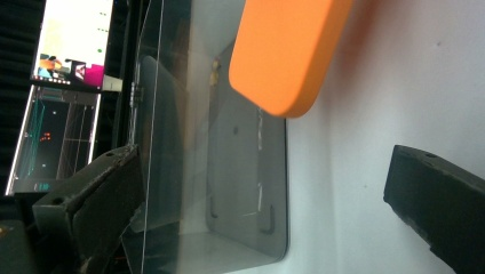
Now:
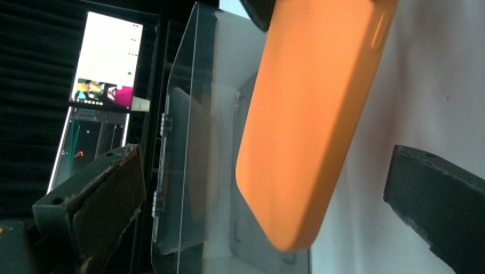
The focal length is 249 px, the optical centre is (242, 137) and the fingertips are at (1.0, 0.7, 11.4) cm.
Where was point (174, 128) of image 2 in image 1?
[146, 99]
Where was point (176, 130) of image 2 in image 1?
[148, 102]
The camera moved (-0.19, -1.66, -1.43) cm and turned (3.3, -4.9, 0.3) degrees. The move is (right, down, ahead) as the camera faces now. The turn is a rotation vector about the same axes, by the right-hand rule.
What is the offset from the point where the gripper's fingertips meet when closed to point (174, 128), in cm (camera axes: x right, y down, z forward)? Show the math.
Match in image 1: (146, 99)
Lens distortion: small
Without the rotation = (146, 99) rotated by (-3.3, 4.9, -0.3) degrees = (170, 115)
Shift in y = 115 - 128 = -13 px
Pixels from centre = 115 - 137 = -22 px
Depth = (focal length * move down - pixels from centre * move ahead) / shift = (249 * (-1.66) - (-22) * (-1.43)) / (-13) = (-413.34 - 31.46) / (-13) = -444.8 / (-13) = 34.2 cm
Right of the camera = (x - centre x) * depth / focal length = (174 - 242) * 34.2 / 249 = -9.3 cm
Down from the camera = (y - centre y) * depth / focal length = (128 - 137) * 34.2 / 249 = -1.2 cm
Offset = (right, down, depth) - fingertips = (-9.3, -1.2, 34.2) - (1.0, 0.7, 11.4) = (-10.3, -1.9, 22.8) cm
Between the fingers? no
